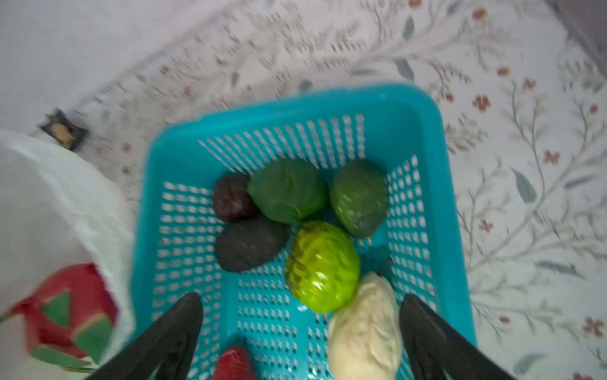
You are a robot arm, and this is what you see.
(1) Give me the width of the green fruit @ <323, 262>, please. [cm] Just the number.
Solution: 6.5
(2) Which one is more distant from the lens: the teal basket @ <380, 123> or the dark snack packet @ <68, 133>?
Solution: dark snack packet
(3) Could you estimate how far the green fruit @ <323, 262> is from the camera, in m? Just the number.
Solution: 0.180
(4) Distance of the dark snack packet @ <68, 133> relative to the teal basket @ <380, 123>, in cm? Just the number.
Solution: 56.1
